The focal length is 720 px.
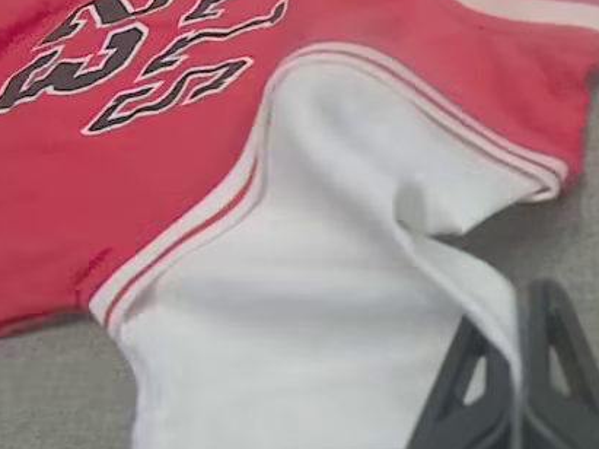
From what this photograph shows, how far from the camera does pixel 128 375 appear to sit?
8.12 inches

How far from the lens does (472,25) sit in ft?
0.655

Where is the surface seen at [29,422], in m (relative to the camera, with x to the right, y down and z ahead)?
(-0.068, 0.052, 0.220)

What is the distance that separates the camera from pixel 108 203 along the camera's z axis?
9.86 inches

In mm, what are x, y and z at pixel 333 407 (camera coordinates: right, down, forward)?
(7, 34, 141)

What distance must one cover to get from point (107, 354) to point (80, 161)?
91mm

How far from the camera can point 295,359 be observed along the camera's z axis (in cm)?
15.0

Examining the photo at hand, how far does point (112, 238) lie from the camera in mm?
235

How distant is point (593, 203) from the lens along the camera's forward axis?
0.154 meters

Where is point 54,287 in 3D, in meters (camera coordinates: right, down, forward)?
(-0.068, 0.018, 0.237)

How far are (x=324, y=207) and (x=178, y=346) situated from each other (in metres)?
0.047

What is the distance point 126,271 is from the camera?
0.195 meters

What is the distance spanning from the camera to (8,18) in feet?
1.325

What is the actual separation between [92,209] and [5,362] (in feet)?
0.165

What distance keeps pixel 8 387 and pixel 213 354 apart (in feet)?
0.307

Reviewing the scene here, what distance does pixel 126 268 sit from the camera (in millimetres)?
195

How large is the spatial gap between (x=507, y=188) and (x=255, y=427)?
6.8 cm
